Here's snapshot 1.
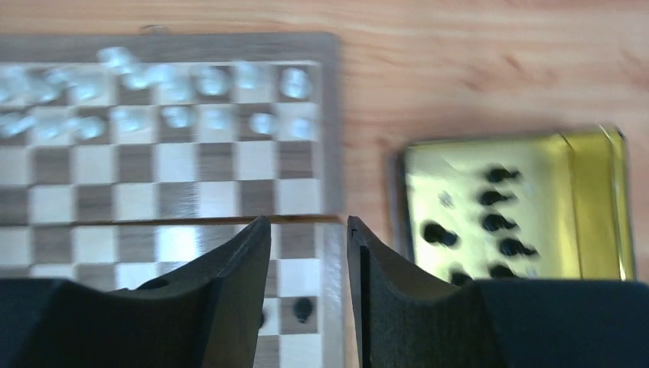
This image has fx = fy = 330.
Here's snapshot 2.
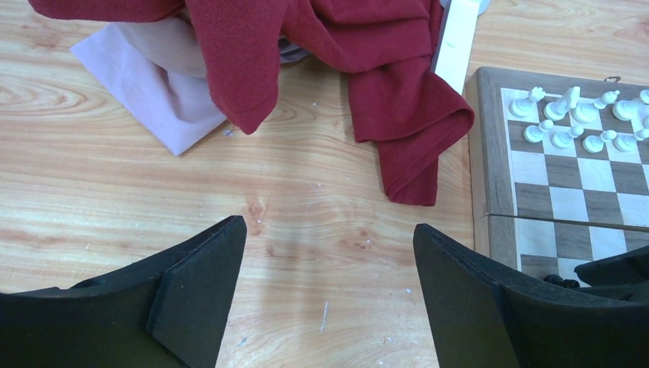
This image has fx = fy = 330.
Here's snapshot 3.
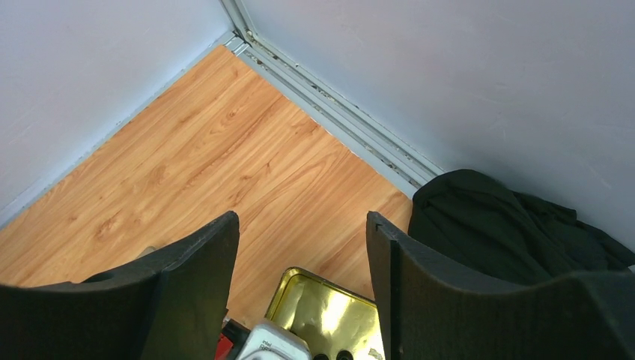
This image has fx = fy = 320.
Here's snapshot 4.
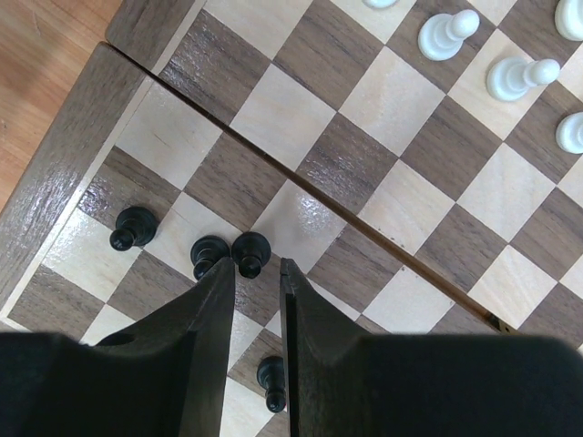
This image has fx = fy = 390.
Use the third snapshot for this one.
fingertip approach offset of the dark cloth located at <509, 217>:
3.6 in
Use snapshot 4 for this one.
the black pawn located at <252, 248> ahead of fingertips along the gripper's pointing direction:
0.3 in
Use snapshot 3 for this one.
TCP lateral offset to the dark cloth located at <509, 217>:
right: 7.7 in
